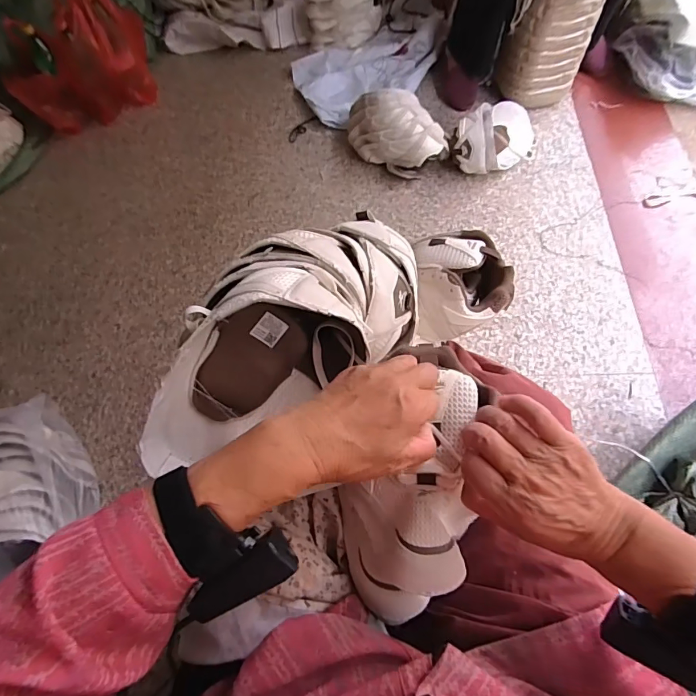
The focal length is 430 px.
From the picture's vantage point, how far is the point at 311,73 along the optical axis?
53.49 inches

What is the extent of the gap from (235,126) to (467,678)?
1.410m

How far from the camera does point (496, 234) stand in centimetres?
103.1

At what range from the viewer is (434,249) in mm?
515

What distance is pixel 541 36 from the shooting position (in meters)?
1.091

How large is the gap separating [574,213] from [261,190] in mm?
779

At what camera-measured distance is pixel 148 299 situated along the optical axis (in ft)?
3.358

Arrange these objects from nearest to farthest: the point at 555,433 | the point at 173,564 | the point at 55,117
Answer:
1. the point at 173,564
2. the point at 555,433
3. the point at 55,117

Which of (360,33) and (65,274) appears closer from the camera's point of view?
(65,274)

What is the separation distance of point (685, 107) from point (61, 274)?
1.683 meters

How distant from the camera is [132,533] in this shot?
0.227 metres

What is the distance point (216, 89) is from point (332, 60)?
1.247 feet

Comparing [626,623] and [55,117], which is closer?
[626,623]

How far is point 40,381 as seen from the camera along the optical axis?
91.5 centimetres

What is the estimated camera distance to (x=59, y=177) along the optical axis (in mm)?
1233

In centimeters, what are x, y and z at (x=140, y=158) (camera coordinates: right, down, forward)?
(-59.2, -53.2, 124.9)

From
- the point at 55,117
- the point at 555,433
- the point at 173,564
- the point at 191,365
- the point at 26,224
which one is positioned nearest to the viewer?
the point at 173,564

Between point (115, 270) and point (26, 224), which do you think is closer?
point (115, 270)

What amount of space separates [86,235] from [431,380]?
3.701ft

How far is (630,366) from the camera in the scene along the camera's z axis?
2.803 ft

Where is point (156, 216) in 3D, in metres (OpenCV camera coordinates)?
(-0.509, -0.343, 1.151)

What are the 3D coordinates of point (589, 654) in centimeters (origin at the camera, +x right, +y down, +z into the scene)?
(18.2, 23.2, 31.0)

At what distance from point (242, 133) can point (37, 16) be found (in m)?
0.678
